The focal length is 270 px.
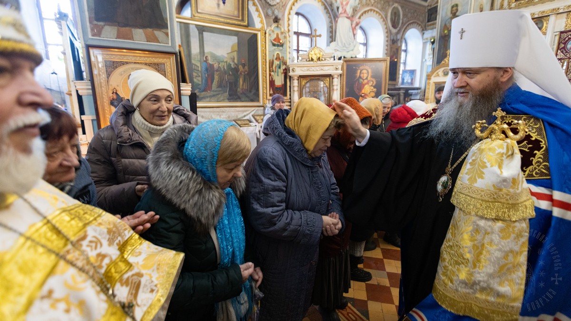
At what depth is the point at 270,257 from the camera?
1741 mm

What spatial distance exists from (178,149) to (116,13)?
20.2 ft

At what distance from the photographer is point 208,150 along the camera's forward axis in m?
1.23

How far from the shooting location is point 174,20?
6004 mm

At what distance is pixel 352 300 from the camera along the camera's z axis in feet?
9.15

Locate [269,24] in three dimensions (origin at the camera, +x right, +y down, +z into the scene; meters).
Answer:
(-0.71, -6.06, 11.77)

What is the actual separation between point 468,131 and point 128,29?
6.74 meters

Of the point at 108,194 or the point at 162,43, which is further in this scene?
the point at 162,43

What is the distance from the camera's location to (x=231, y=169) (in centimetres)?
132

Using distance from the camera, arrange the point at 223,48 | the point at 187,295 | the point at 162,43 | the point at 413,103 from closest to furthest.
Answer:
1. the point at 187,295
2. the point at 413,103
3. the point at 162,43
4. the point at 223,48

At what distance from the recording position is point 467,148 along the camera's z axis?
1.56 metres

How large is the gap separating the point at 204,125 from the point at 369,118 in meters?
2.13

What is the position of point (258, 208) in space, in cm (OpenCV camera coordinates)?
(-17, 29, 161)

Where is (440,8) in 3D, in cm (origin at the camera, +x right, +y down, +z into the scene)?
(771, -753, 1316)

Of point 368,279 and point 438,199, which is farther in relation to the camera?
point 368,279

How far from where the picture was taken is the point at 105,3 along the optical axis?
5582 mm

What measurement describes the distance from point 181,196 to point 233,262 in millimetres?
497

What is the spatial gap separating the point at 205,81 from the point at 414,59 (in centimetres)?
1423

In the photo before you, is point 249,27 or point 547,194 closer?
point 547,194

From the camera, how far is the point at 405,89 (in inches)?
661

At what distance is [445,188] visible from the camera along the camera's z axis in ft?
5.10

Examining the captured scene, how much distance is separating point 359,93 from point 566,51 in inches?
257

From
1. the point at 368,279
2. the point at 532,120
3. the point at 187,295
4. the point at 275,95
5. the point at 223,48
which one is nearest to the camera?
the point at 187,295
